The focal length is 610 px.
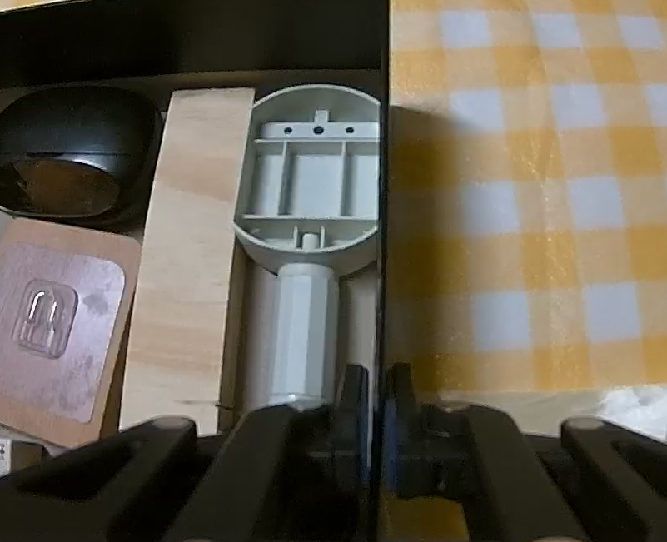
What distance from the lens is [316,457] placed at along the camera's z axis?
0.096m

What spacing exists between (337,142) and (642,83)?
0.416 ft

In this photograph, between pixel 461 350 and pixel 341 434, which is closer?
pixel 341 434

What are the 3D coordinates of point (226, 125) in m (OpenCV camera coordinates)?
(-0.038, -0.051, 0.212)

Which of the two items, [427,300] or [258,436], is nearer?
[258,436]

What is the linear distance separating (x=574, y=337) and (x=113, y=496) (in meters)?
0.164

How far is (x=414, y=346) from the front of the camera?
0.201 metres

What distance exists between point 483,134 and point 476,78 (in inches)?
0.98

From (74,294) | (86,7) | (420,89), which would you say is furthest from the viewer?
(420,89)

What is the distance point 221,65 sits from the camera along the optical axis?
20.8 cm

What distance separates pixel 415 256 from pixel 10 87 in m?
0.176

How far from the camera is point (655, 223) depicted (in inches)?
7.96

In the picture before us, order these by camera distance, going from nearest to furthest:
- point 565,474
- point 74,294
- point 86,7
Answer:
1. point 565,474
2. point 86,7
3. point 74,294

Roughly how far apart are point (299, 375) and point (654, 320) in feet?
0.396

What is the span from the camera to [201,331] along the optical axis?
19.1cm

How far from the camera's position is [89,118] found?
20.8 centimetres

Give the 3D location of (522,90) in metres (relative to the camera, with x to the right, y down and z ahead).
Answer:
(0.072, -0.069, 0.223)

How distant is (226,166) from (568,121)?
0.126 meters

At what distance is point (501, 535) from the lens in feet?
0.198

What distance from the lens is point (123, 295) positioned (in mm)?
200

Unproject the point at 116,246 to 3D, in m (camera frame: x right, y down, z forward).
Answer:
(-0.075, -0.008, 0.206)

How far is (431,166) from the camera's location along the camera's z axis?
0.716 feet

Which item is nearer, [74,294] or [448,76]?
[74,294]
